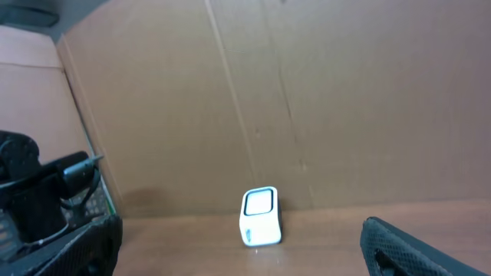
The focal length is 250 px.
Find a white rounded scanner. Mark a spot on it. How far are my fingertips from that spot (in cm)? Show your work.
Where the fingertips would meet: pixel (242, 228), depth ≈ 9.5 cm
White rounded scanner: pixel (259, 222), depth ≈ 55.0 cm
Ahead = object depth − fingertip depth = 55.0 − 9.5 = 45.5 cm
Right of the fingertips ≈ 3.6 cm
Down from the fingertips ≈ 15.5 cm
Distance = √(ahead² + right² + down²) = √(45.5² + 3.6² + 15.5²) = 48.2 cm
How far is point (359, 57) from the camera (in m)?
0.53
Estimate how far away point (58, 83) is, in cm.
100.5
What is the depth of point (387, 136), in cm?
54.6
